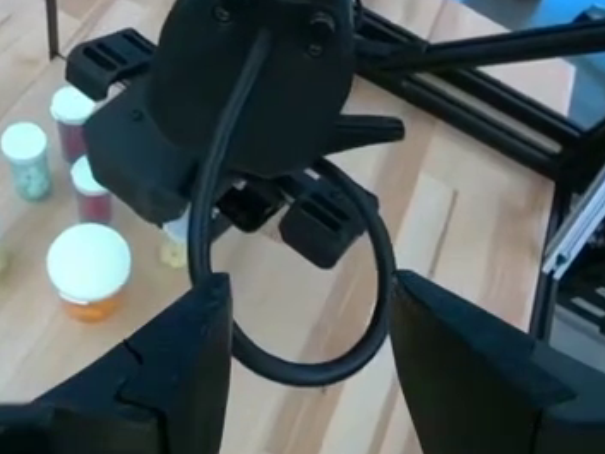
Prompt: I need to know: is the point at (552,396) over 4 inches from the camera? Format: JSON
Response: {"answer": false}

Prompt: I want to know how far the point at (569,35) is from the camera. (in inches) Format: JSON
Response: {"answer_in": 18.1}

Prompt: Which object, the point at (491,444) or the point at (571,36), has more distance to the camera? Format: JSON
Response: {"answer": "point at (571,36)"}

